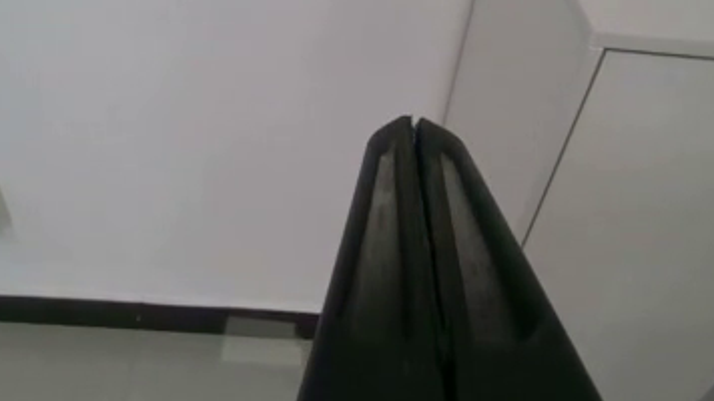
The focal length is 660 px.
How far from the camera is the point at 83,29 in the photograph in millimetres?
668

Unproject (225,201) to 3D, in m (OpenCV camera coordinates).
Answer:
(-0.169, 0.000, 0.855)

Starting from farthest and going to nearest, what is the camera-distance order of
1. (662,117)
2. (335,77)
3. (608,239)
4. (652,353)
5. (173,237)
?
1. (173,237)
2. (335,77)
3. (652,353)
4. (608,239)
5. (662,117)

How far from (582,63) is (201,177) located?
56.5 cm

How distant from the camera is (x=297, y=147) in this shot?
78.5 centimetres

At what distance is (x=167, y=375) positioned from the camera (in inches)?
40.25

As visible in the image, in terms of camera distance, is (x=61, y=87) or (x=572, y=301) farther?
(x=61, y=87)

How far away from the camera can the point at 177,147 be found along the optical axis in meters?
0.786

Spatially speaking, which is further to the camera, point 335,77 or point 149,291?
point 149,291

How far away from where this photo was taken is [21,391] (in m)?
0.985

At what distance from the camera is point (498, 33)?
1.759ft

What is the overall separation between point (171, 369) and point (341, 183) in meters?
0.437

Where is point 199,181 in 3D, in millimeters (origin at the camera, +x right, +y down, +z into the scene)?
(-197, -25, 829)

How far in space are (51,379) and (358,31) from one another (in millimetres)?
717

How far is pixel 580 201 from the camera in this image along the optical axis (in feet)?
1.396

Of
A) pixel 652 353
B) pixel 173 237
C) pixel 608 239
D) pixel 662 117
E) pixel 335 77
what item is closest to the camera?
pixel 662 117

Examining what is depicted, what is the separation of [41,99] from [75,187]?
0.458ft

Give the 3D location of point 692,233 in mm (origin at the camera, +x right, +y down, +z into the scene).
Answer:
(233, 23, 458)

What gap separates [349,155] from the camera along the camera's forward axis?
790 millimetres

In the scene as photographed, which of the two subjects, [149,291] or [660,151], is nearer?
[660,151]

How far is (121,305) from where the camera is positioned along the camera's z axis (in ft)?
3.341

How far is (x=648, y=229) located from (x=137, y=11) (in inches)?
20.05

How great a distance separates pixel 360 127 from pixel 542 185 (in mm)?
364
